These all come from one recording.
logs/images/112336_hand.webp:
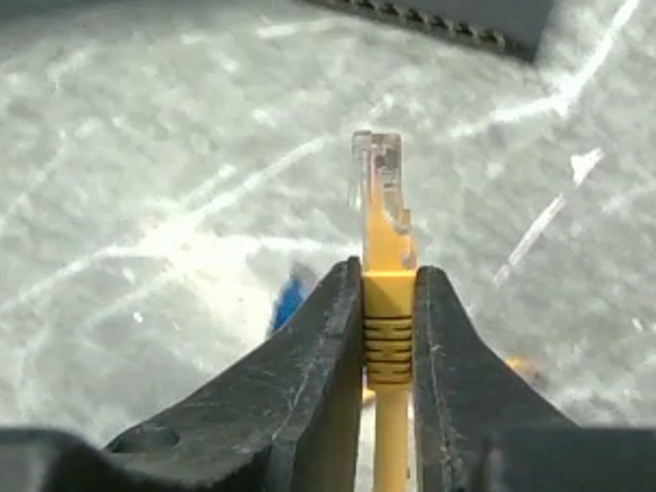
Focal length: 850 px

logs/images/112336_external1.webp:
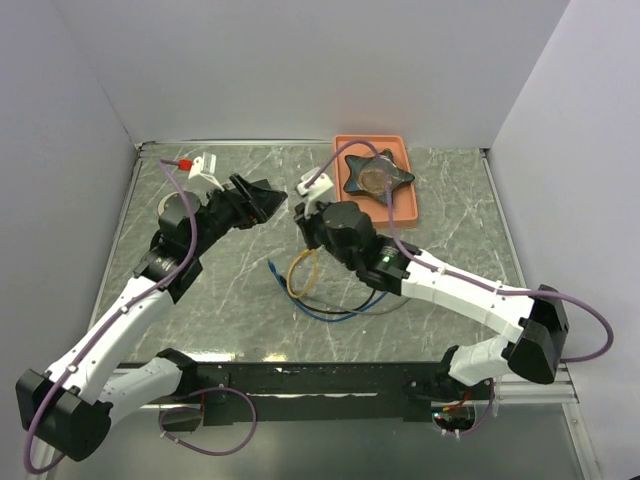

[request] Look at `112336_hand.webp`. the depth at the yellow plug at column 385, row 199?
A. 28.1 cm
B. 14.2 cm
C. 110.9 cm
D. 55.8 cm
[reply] B
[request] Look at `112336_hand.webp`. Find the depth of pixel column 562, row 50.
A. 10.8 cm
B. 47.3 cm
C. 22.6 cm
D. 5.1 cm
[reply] B
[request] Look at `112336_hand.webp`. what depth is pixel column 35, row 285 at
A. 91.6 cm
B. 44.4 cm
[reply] B
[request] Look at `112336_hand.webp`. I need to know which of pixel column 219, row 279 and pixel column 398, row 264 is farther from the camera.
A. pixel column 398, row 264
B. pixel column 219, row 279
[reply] B
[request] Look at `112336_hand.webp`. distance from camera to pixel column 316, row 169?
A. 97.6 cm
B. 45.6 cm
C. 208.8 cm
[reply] B
